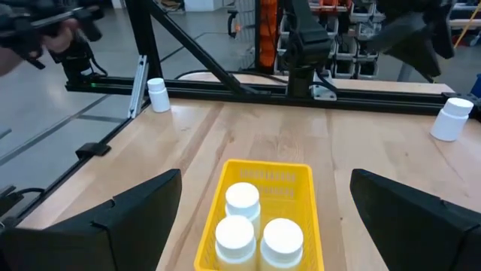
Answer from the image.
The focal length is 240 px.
Prompt: Report the horizontal and vertical correction that brings the gripper in line with the yellow basket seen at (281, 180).
Response: right 4.3 centimeters, down 11.3 centimeters

Prompt: my fingertips and the bottle seen at (234, 229): how far apart?
Response: 13.4 centimeters

Prompt: distance from camera to the white cap seen at (243, 192)?
Response: 26.2 centimeters

Prompt: How far forward along the gripper's axis does the yellow basket sit relative to the gripper's fingertips?
Response: 18.9 centimeters

